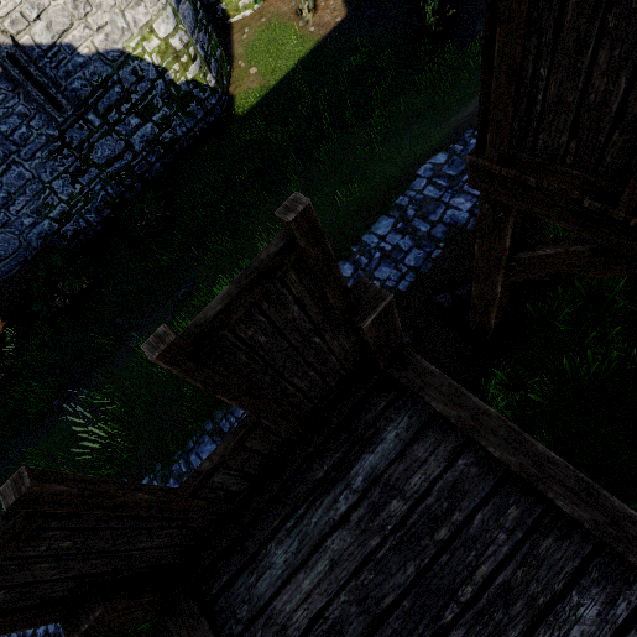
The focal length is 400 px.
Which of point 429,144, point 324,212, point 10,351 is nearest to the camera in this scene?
point 429,144

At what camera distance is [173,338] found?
6.20 feet

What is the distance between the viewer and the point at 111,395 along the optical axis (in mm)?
10231

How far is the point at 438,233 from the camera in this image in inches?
284

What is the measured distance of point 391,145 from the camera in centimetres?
1072

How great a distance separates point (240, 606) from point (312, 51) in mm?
18149

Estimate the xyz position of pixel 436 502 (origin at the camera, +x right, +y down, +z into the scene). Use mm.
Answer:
(981, 1545, 3273)

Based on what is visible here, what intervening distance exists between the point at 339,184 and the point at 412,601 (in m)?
9.80

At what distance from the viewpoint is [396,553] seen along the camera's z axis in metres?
3.19

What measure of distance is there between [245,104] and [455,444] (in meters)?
15.7

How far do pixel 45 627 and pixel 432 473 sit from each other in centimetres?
994

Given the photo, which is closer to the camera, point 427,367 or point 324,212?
point 427,367

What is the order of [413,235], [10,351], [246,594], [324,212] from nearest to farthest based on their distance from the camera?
1. [246,594]
2. [413,235]
3. [324,212]
4. [10,351]

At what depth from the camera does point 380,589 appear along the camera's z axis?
310 centimetres

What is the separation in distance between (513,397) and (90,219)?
15.3 metres

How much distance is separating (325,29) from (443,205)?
43.5ft

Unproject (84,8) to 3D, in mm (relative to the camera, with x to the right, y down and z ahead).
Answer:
(-6728, -8899, 11583)

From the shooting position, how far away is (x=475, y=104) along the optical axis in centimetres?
885

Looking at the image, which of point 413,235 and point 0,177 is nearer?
point 413,235

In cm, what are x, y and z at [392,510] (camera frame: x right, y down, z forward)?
(64, 165, 334)

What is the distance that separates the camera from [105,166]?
14093 millimetres

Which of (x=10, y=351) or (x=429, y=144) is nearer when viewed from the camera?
(x=429, y=144)

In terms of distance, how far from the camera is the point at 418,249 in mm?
7269
